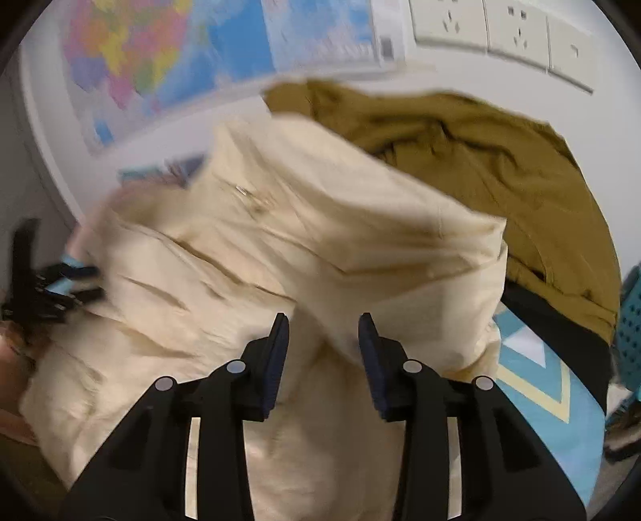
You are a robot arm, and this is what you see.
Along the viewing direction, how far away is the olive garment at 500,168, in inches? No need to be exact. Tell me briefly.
Depth: 6 in.
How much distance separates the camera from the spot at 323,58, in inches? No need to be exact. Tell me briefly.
I'd estimate 9 in.
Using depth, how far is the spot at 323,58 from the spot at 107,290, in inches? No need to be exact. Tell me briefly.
Just about 15 in.
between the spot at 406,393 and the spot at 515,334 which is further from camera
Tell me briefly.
The spot at 515,334, by depth.
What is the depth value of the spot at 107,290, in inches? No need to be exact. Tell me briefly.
Estimated at 8 in.
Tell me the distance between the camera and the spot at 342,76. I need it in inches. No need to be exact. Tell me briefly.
Close to 10 in.
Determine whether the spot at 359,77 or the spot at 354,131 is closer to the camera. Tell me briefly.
The spot at 354,131 is closest.
